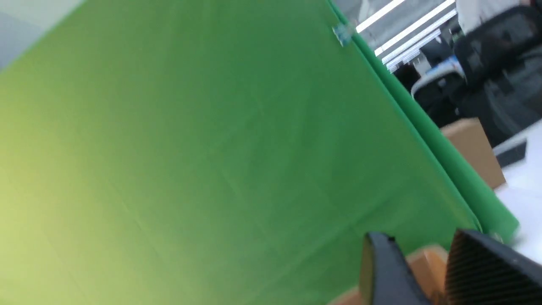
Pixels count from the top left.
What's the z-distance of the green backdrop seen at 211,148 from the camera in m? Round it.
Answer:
0.69 meters
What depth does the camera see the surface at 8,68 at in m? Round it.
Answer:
0.72 meters
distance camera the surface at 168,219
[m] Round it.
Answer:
0.71 meters
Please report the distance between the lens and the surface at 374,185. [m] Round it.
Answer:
0.66 meters
